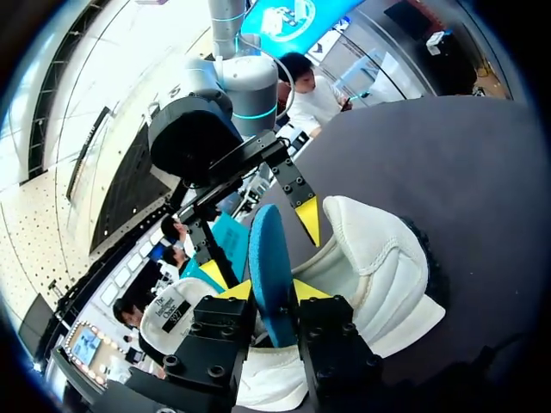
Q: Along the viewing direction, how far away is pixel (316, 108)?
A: 104.9 cm.
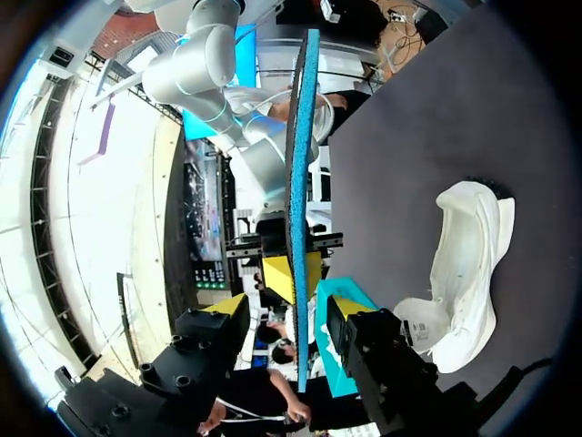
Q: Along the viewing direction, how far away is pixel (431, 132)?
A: 26.1 cm.
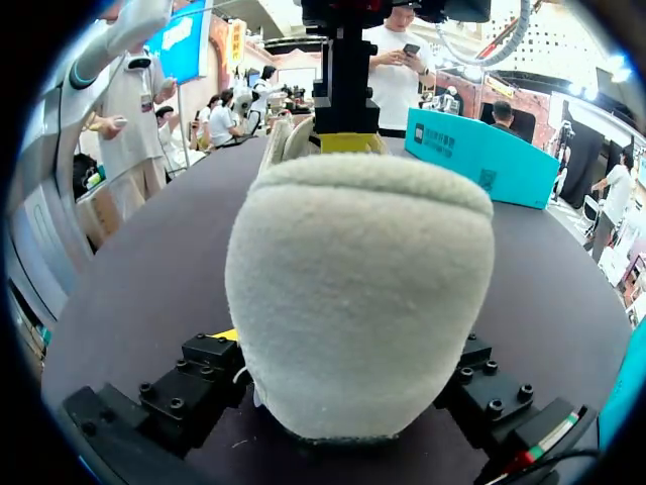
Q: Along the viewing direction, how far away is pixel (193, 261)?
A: 18.2 cm.
